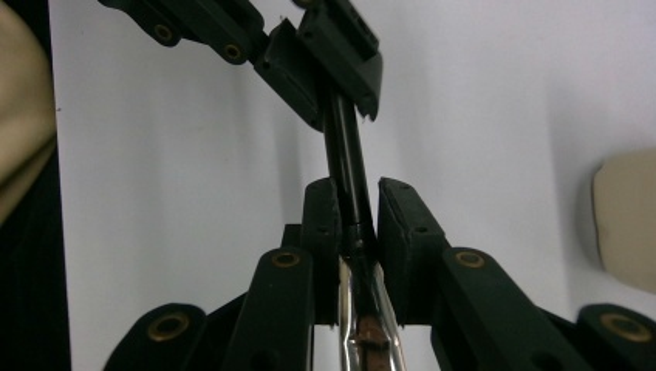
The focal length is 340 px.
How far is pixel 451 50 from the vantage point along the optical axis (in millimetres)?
201

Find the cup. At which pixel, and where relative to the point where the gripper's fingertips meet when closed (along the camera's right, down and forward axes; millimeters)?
(628, 215), offset (154, 10, 67)

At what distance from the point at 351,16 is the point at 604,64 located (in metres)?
0.212

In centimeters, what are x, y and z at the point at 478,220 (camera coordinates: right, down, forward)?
(9.0, 2.1, 19.9)

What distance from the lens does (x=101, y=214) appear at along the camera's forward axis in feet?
0.576

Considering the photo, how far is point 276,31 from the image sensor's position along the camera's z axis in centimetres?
11.3

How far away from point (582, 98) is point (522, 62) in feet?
0.149

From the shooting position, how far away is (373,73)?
10.3 centimetres

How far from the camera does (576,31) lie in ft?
0.693

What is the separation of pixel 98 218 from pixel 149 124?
5.6 centimetres

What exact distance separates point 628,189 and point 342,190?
0.592ft

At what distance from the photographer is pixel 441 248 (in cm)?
7.2

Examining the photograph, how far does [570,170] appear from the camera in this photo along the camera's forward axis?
0.207 m

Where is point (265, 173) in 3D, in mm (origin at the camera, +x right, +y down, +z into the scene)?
(-34, -6, 186)

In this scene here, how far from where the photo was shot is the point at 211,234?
0.596 ft

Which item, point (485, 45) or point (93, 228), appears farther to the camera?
point (485, 45)

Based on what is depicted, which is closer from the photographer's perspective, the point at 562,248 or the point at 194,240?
the point at 194,240

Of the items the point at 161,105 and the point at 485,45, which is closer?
the point at 161,105
